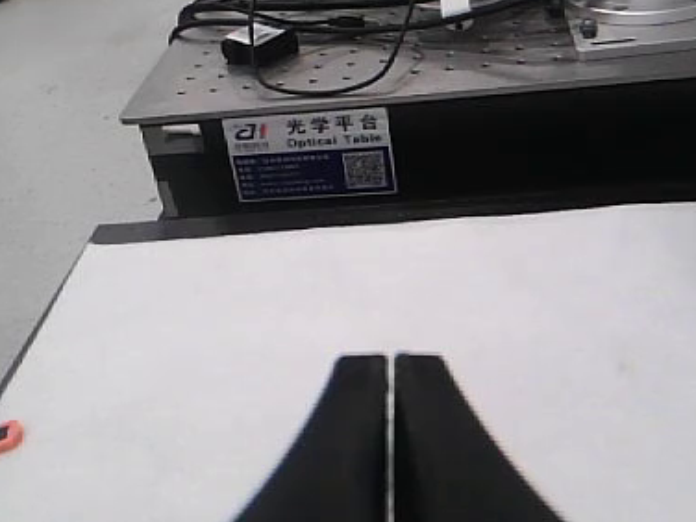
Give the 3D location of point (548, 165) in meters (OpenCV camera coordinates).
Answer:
(0.135, -0.064, 0.609)

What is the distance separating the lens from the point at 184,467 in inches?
17.36

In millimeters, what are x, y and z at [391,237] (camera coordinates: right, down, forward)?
(27, -14, 563)

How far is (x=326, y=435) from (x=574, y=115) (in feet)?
1.727

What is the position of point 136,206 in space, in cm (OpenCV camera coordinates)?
(-48.2, -12.6, 210.0)

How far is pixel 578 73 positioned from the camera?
583mm

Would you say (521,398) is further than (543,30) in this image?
No

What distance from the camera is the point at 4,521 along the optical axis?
43.3cm

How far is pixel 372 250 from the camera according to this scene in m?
0.554

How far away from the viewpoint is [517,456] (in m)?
0.413

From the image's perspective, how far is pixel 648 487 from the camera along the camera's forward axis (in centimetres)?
38.8

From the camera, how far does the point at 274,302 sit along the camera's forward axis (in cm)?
53.0

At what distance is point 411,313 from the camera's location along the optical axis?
1.645ft

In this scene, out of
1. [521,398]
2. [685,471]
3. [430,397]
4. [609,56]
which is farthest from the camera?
[609,56]

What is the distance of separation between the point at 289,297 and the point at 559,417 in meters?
0.175

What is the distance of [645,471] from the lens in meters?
0.395

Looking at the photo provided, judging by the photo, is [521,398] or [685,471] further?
[521,398]

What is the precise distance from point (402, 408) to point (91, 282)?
1.650 ft

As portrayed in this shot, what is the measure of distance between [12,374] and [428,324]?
229mm

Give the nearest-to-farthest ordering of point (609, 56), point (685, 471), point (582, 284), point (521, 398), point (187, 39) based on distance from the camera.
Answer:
point (685, 471)
point (521, 398)
point (582, 284)
point (609, 56)
point (187, 39)

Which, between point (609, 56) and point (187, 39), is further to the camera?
point (187, 39)

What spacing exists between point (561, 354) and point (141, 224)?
0.999ft

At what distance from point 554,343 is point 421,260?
4.13 inches
